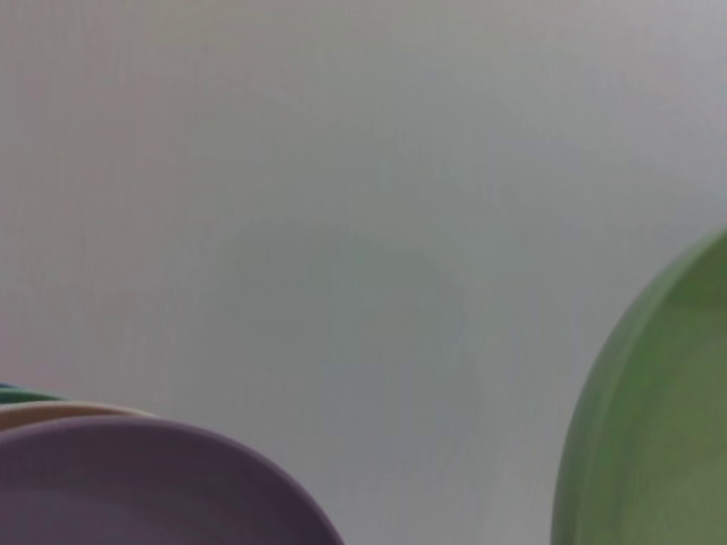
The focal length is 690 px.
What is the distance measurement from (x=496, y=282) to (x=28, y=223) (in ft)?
0.934

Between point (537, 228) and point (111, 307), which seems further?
point (537, 228)

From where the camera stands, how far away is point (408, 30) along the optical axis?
45.7 cm

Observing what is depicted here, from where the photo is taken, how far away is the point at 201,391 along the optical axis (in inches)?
15.61

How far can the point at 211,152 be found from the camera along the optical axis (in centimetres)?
41.4

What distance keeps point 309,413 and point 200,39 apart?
23.3 centimetres

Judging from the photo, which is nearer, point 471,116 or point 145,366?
point 145,366

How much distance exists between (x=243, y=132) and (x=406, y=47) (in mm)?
124

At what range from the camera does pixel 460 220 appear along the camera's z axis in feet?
1.496

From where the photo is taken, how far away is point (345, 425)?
0.419 meters

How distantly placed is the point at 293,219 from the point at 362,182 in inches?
2.04

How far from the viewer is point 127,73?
1.320ft

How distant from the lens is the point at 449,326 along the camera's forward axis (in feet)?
1.463

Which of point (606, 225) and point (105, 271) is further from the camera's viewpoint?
point (606, 225)

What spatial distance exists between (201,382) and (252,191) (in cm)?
11.7

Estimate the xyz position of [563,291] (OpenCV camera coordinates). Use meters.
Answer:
(0.142, 0.011, 0.473)

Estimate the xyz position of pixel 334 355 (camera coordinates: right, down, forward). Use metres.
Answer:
(-0.013, 0.049, 0.422)

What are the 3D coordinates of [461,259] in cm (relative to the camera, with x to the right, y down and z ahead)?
(6.9, -1.1, 45.3)

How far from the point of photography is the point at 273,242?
1.373ft

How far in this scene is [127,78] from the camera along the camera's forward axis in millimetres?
402

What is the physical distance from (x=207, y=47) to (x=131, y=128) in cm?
6.8
